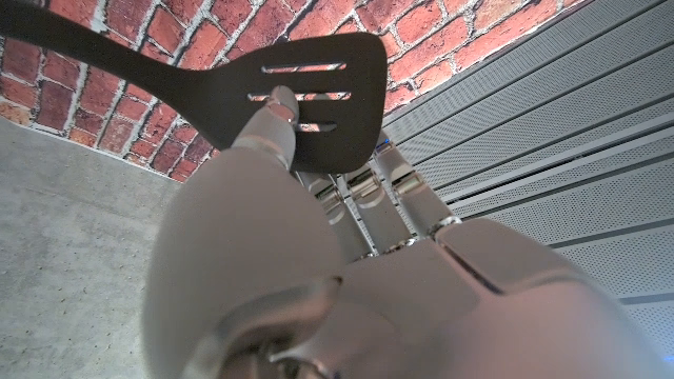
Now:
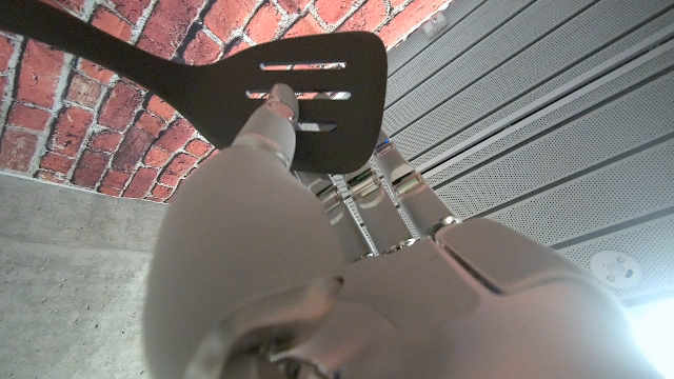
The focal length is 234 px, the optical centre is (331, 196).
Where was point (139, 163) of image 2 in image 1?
[206, 156]
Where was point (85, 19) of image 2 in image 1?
[191, 30]
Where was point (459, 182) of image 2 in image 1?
[513, 211]
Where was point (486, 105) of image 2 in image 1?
[554, 131]
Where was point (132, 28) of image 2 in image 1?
[227, 39]
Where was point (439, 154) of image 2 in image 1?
[493, 177]
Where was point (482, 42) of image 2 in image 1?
[556, 62]
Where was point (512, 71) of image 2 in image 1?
[591, 96]
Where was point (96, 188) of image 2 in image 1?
[168, 174]
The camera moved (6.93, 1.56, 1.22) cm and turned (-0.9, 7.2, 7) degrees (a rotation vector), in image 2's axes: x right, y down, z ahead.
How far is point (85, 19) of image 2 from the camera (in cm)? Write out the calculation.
Match in image 1: (191, 30)
Lens distortion: small, but non-square pixels can throw off triangulation
Depth ≈ 46.4 cm
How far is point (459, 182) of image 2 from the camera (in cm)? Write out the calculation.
Match in image 1: (513, 211)
Lens distortion: small
Without the rotation = (513, 211) rotated by (0.9, -7.2, -7) degrees = (470, 187)
Disparity in x = 470 - 459 = 11 px
Pixels from centre = 470 - 331 = 139 px
Depth = (focal length * move right - pixels from centre * move ahead) / disparity = (234 * 6.93 - 139 * 1.22) / 11 = (1621.62 - 169.58) / 11 = 1452.04 / 11 = 132.0 cm
